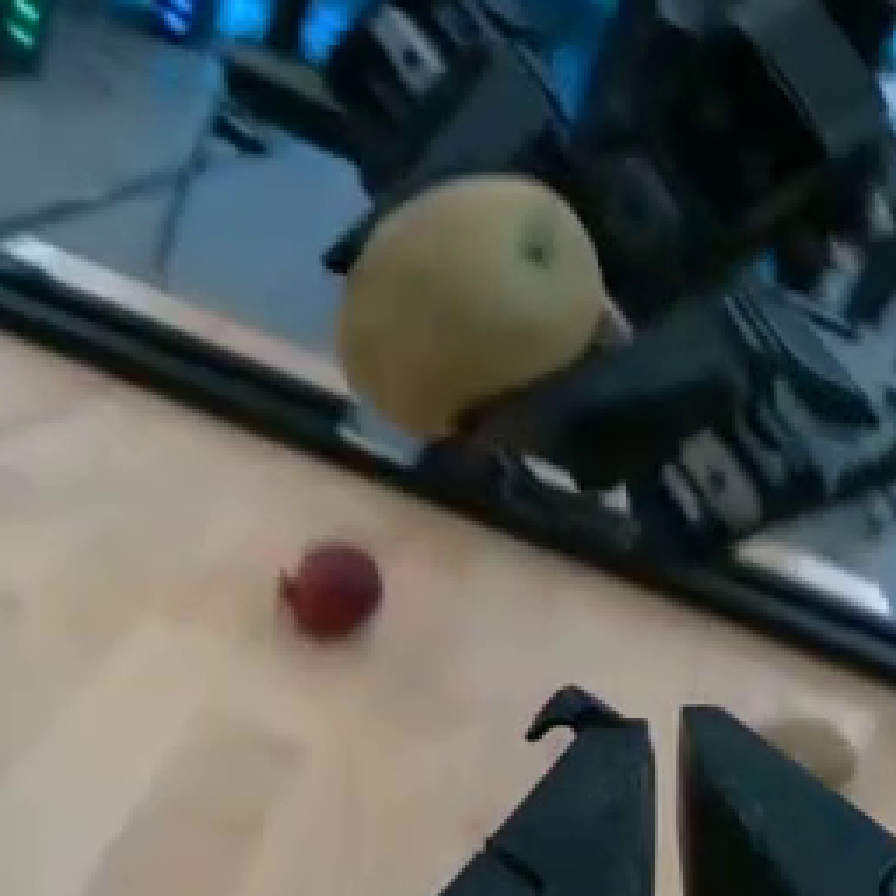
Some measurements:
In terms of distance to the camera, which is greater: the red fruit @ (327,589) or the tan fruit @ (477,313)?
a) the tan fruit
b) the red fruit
b
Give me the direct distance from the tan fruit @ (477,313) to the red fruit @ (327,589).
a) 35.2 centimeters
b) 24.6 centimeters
a
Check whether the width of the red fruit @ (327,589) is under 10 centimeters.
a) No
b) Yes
b
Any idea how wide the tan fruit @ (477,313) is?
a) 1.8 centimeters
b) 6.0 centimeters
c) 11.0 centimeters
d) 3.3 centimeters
b
